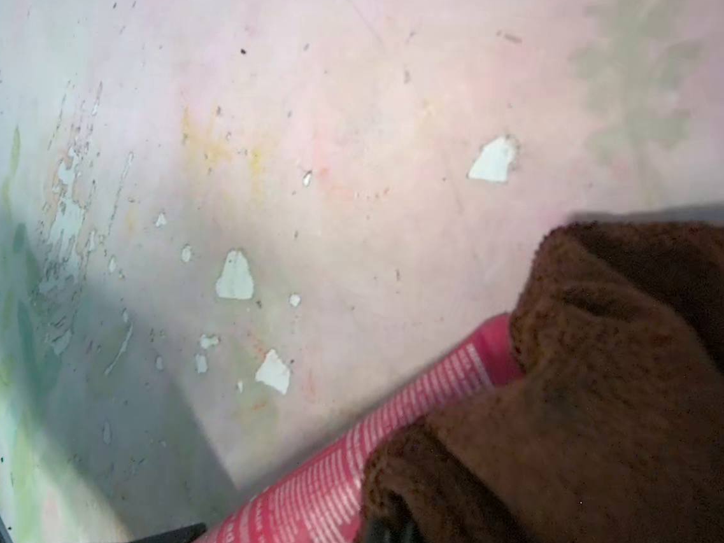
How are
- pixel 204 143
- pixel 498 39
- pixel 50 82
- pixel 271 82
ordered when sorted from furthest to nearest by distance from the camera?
pixel 50 82
pixel 204 143
pixel 271 82
pixel 498 39

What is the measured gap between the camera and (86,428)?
0.786 ft

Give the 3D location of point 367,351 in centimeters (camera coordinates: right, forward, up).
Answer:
(0.2, 12.3, -2.1)

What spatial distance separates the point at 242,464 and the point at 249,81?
128 millimetres

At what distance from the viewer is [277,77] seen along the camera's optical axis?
0.475ft

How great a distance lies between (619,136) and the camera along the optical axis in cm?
8.4

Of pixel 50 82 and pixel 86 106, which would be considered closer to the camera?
pixel 86 106

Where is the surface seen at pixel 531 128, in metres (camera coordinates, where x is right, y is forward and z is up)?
(0.039, 0.095, 0.030)

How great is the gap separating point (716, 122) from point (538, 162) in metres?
0.032

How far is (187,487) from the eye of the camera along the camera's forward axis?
181mm

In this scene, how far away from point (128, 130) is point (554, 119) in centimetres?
19.1

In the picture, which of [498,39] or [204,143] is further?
[204,143]

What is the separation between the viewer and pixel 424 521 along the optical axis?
7.2 centimetres

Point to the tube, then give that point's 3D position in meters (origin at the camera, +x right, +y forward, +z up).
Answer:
(302, 528), at (-0.014, 0.107, -0.058)

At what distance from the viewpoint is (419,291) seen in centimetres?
11.3

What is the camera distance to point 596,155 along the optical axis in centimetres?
8.7

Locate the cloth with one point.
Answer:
[700,435]

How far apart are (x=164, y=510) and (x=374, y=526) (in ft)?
0.490

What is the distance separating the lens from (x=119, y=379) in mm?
215
